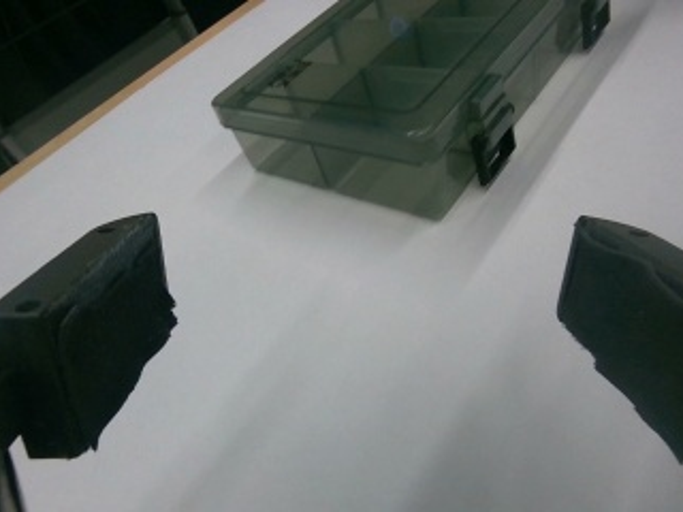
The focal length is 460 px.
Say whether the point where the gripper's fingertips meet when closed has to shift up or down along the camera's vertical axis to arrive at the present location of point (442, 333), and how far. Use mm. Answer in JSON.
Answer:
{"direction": "down", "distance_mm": 25}

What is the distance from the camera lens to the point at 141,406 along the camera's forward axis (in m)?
0.18

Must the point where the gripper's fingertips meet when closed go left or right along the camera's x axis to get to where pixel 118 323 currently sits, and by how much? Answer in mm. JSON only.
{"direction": "left", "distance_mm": 46}

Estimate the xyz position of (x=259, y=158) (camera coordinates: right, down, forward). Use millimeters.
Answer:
(-45, -54, 255)

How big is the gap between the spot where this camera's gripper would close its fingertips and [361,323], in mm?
67

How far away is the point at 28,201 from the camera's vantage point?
342mm

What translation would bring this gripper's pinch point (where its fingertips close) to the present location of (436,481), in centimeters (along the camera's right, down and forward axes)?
(1.9, 6.1, 1.8)

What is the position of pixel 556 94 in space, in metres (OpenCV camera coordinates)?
(0.109, -0.082, 0.237)

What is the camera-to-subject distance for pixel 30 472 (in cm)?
17.1

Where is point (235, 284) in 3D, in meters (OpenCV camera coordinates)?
(-0.048, 0.013, 0.210)

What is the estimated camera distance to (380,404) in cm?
15.0

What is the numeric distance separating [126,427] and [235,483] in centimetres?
5.5

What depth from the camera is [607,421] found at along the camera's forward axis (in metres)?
0.13

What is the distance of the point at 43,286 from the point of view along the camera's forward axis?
0.07 meters

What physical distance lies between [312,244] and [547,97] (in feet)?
0.47

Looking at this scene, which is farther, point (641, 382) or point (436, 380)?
point (436, 380)

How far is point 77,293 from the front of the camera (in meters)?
0.07

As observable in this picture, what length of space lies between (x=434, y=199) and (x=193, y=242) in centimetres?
12.8

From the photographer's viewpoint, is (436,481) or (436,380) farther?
(436,380)

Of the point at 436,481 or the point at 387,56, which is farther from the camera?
the point at 387,56

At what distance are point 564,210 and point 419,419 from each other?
0.10 metres

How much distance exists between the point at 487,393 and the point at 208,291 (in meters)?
0.13

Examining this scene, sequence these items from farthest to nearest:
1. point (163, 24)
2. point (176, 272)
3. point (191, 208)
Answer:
point (163, 24), point (191, 208), point (176, 272)

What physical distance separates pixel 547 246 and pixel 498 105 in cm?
6.0

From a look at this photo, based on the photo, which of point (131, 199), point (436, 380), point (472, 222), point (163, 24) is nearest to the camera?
point (436, 380)

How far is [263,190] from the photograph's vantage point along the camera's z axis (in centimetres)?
25.6

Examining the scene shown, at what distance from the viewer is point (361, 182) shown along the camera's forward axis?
0.21m
